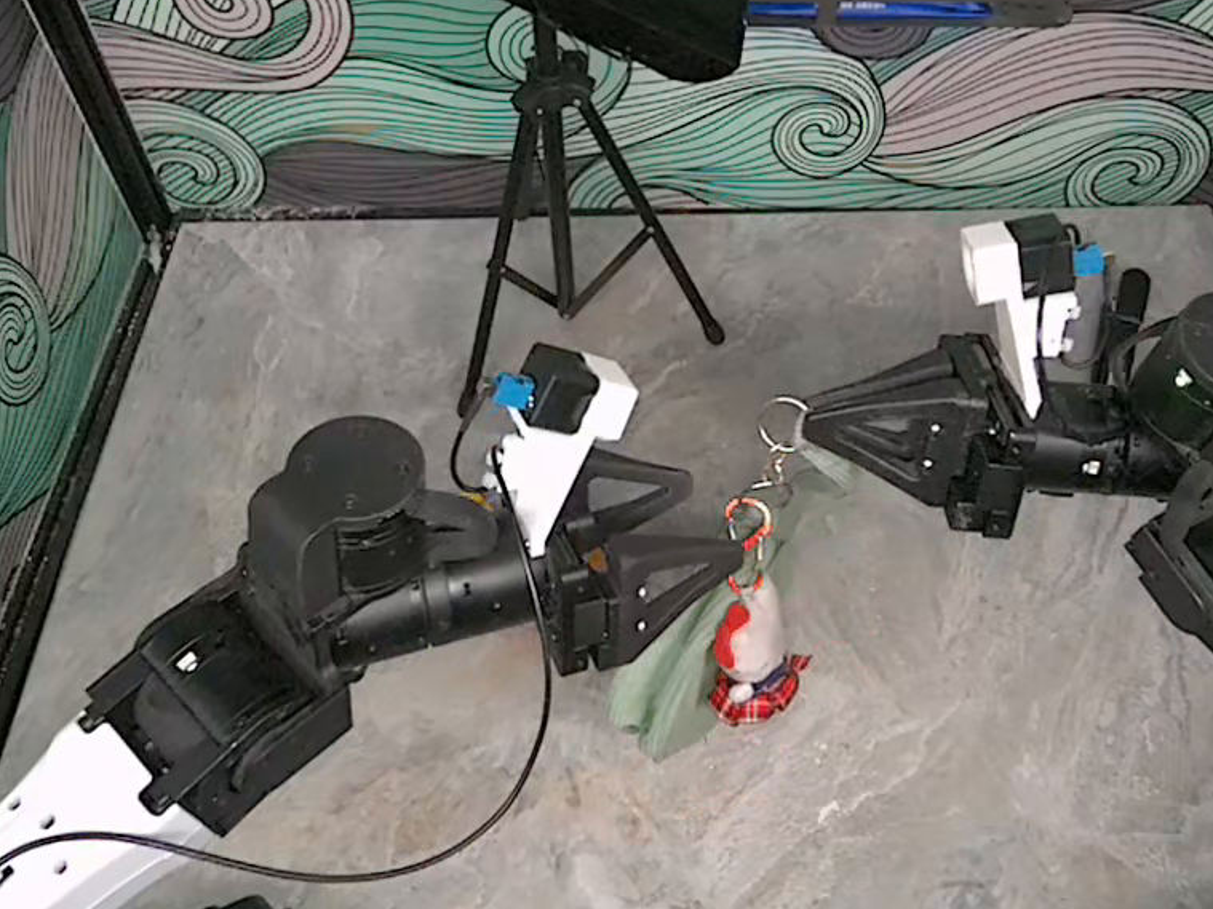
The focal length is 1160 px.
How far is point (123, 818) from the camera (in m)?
0.444
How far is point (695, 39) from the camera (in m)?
0.741
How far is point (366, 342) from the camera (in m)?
1.139
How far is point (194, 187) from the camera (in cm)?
125.2
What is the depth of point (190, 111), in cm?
117.7
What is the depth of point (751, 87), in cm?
115.2
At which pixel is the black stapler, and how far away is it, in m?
(1125, 312), 1.103 m
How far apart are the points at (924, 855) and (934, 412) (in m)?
0.429
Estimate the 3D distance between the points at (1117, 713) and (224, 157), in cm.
99.5
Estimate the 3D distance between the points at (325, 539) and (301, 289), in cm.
76.2
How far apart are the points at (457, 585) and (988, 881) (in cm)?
51.3
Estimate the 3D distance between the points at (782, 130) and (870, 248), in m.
0.154
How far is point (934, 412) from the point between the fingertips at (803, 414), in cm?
6.7
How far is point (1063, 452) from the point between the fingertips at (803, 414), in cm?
12.7
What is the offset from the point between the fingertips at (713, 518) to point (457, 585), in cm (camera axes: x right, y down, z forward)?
-12.1, 1.8, -7.2
